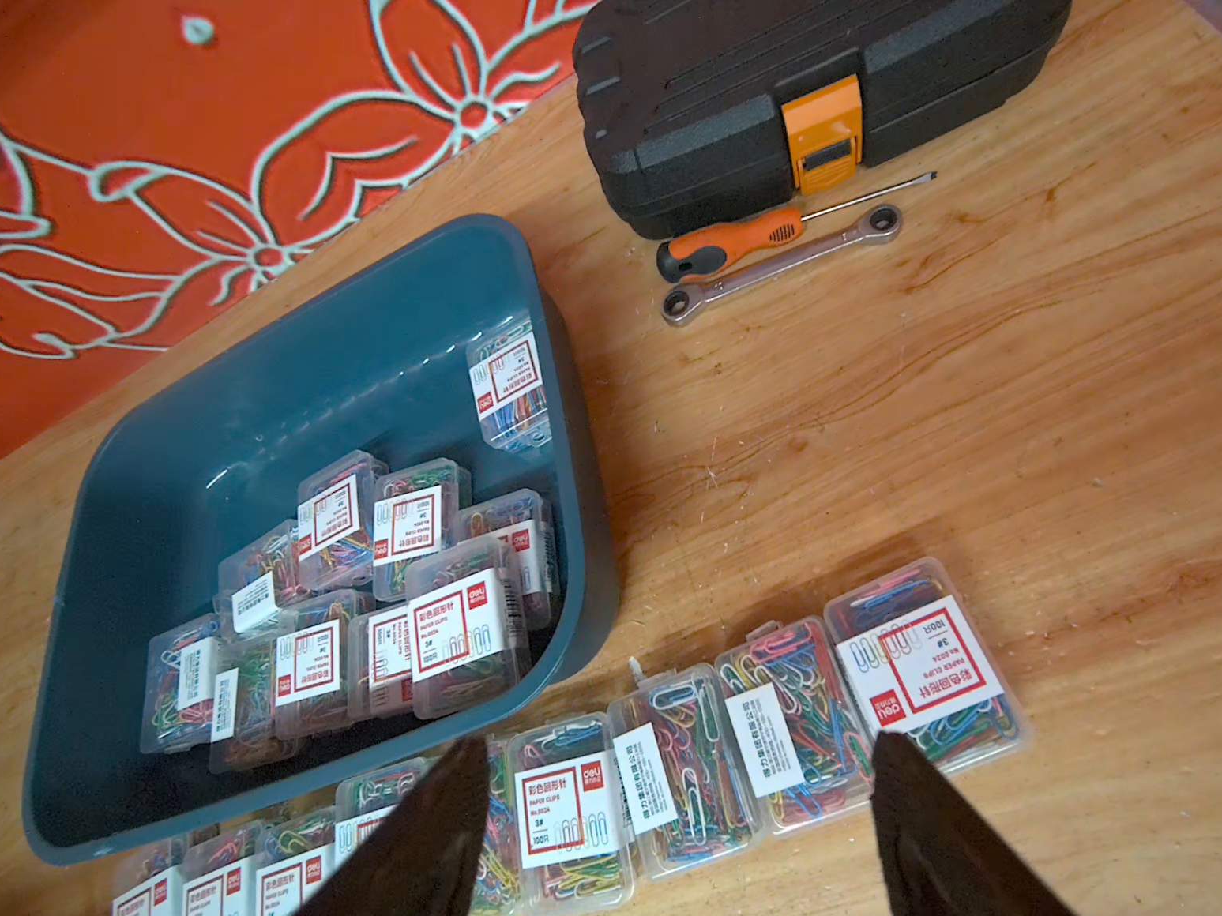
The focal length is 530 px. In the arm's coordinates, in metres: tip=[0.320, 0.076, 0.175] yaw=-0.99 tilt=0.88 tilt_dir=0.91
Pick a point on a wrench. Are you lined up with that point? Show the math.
Wrench: at (787, 266)
Going straight down, the gripper lands at: (806, 715)
Gap right in the picture ≈ 0.001 m
Gap up in the picture ≈ 0.216 m
Picture right, in the arm's axes = (cos(yaw), sin(yaw)) = (cos(-0.99), sin(-0.99)) = (0.549, -0.836)
Picture up, in the arm's axes = (-sin(yaw), cos(yaw)) = (0.836, 0.549)
Move = gap right · picture right + gap up · picture up = 0.001 · (0.549, -0.836) + 0.216 · (0.836, 0.549) = (0.181, 0.118) m
Target = tip + move = (0.320, 0.076) + (0.181, 0.118) = (0.501, 0.194) m
Length of the move = √(0.181² + 0.118²) = 0.216 m
Lined up (within 0.02 m)? 0.216 ≥ 0.02, so no
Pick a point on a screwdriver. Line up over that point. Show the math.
Screwdriver: at (731, 238)
Going straight down, the gripper lands at: (806, 715)
Gap right in the picture ≈ -0.025 m
Gap up in the picture ≈ 0.227 m
Picture right, in the arm's axes = (cos(yaw), sin(yaw)) = (cos(-0.99), sin(-0.99)) = (0.549, -0.836)
Picture up, in the arm's axes = (-sin(yaw), cos(yaw)) = (0.836, 0.549)
Move = gap right · picture right + gap up · picture up = -0.025 · (0.549, -0.836) + 0.227 · (0.836, 0.549) = (0.176, 0.146) m
Target = tip + move = (0.320, 0.076) + (0.176, 0.146) = (0.496, 0.222) m
Length of the move = √(0.176² + 0.146²) = 0.229 m
Lined up before moving (within 0.02 m)? 0.229 ≥ 0.02, so no
